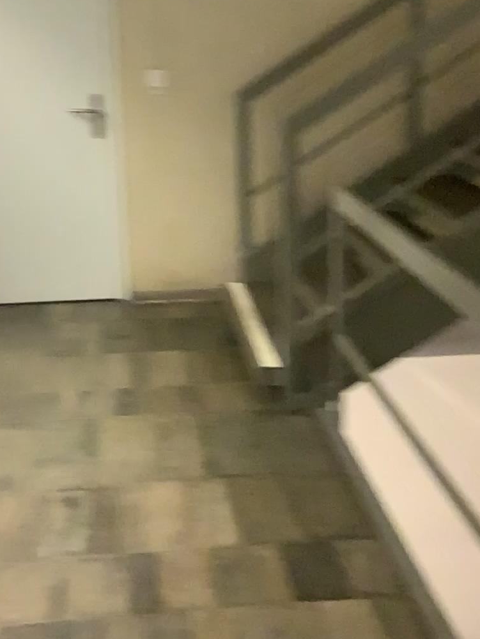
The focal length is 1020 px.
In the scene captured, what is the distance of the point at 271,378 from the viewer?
4216mm

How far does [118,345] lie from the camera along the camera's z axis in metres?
4.79

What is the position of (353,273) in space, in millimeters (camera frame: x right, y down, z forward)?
(520, -214, 4713)

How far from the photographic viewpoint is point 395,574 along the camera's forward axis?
2838mm

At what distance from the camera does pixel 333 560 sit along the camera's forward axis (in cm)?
291

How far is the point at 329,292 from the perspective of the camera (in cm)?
459

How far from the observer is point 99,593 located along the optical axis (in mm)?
2757

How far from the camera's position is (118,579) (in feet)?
9.27

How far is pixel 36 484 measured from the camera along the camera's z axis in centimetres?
339

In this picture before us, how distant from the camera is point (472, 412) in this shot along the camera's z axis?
2.77 m
